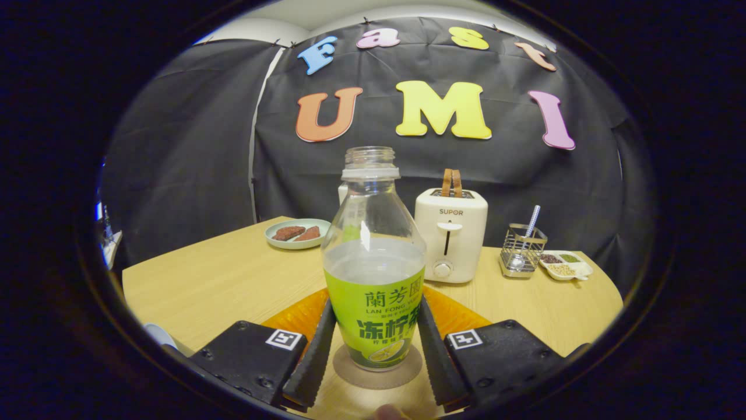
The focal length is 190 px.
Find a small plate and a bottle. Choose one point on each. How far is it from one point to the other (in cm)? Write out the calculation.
Small plate: at (288, 244), depth: about 43.3 cm
Bottle: at (374, 244), depth: about 9.4 cm
Gap across the image: about 23.6 cm
Depth gap = 43.3 - 9.4 = 33.9 cm
Straight-line distance = sqrt(gap across the image^2 + depth gap^2) = sqrt(23.6^2 + 33.9^2) = 41.3 cm
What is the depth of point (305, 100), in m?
0.665
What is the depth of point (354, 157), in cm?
10.1
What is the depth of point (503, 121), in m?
0.462
